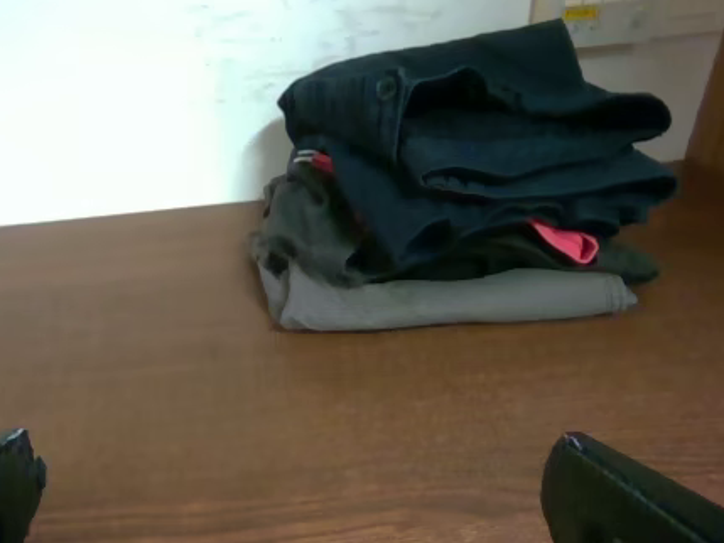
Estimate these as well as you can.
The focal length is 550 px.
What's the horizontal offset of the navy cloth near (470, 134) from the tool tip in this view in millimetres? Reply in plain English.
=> 119 mm to the right, approximately.
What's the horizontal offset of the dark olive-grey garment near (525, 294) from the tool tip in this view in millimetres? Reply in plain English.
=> 170 mm to the right, approximately.
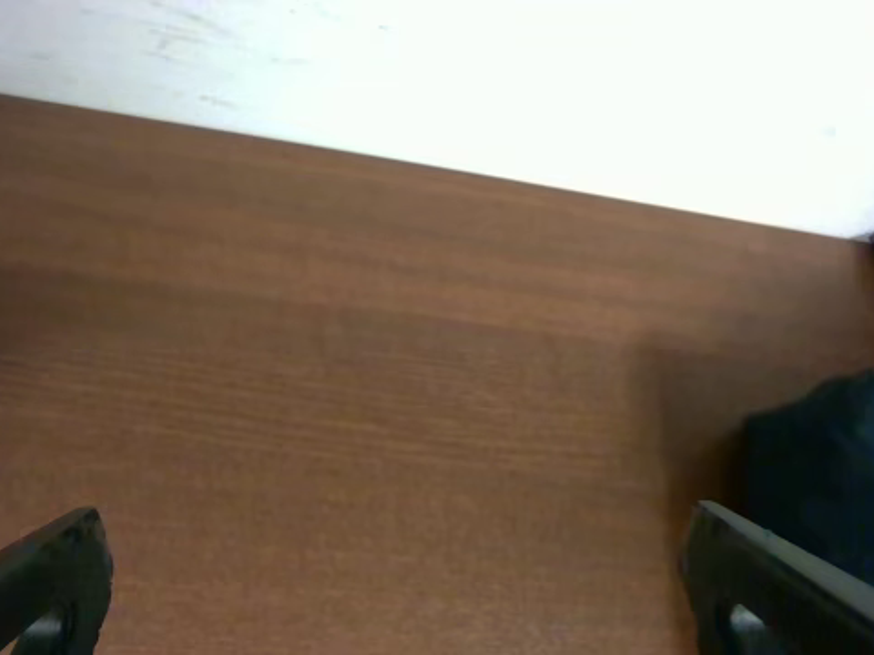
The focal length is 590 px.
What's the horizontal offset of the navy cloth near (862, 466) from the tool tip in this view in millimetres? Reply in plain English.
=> 274 mm to the right, approximately.
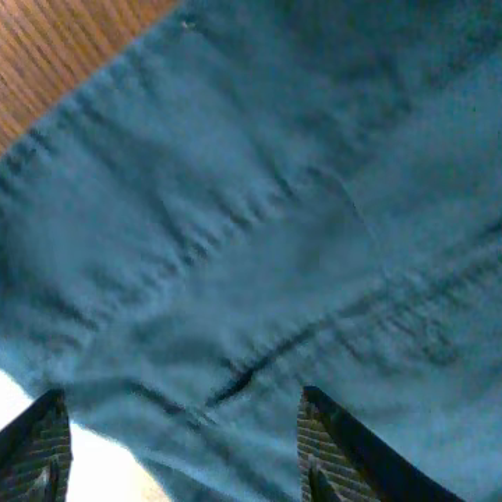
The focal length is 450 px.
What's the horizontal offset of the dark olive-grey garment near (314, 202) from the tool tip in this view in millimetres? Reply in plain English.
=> 33 mm to the right, approximately.
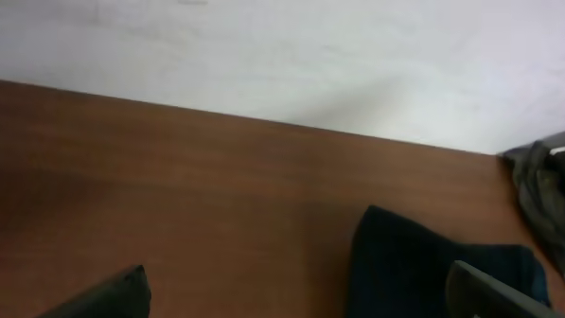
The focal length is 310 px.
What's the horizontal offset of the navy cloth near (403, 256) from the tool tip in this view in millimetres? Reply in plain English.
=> 134 mm to the right, approximately.
